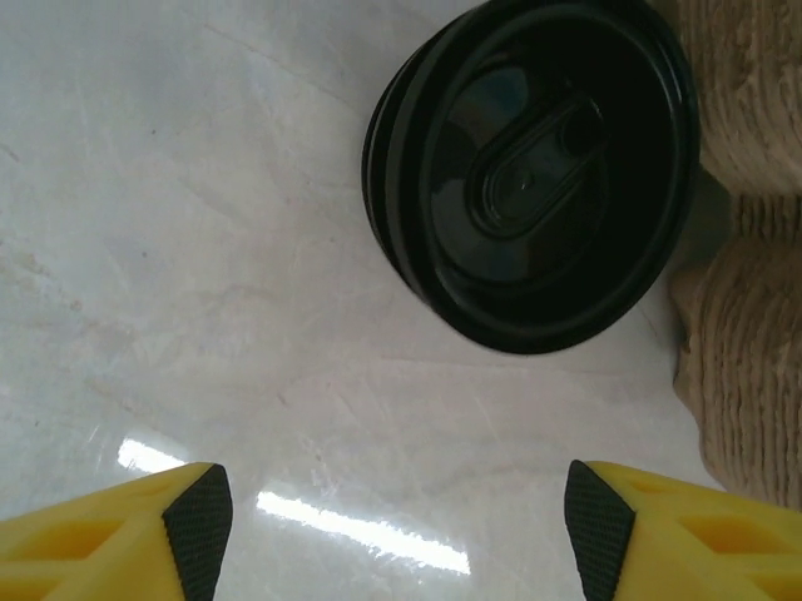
If a grasp were aimed at the exact centre of this view, on which side of the brown pulp carriers near x=752, y=251 would the gripper close, left or right?
A: left
B: right
A
Which way, right or left in the camera view, would the brown pulp carriers near x=752, y=251 need to slide to close the horizontal gap with the loose black lid near x=533, y=169?
A: left
B: right
A
